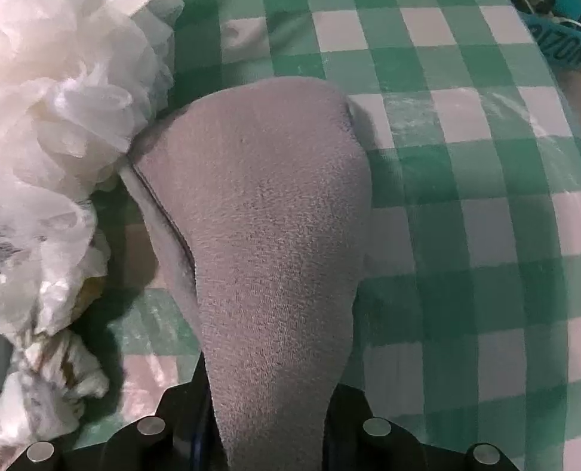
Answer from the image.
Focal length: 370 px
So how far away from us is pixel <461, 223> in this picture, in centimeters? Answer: 17.6 cm
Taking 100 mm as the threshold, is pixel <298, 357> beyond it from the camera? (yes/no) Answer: no
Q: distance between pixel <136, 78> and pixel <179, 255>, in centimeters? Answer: 8.0 cm
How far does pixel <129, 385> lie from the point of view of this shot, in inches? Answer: 6.3 in
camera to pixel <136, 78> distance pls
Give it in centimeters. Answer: 13.8 cm
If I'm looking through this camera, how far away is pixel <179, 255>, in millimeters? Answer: 126 mm
